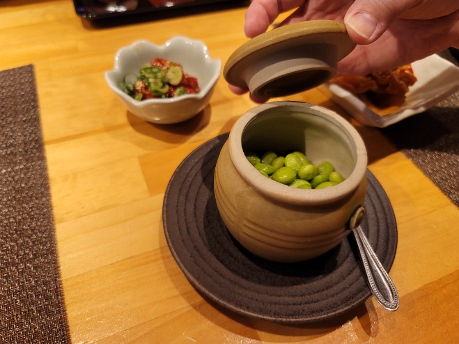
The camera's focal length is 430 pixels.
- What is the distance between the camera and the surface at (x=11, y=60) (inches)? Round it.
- Around 19 inches
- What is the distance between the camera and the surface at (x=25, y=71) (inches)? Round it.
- Around 18 inches
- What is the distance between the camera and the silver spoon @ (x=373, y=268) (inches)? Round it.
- Around 11 inches
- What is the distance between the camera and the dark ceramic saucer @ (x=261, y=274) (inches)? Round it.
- Around 11 inches
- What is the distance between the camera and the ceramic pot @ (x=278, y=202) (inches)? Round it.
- Around 9 inches
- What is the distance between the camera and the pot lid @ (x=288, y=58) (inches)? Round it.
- Around 10 inches
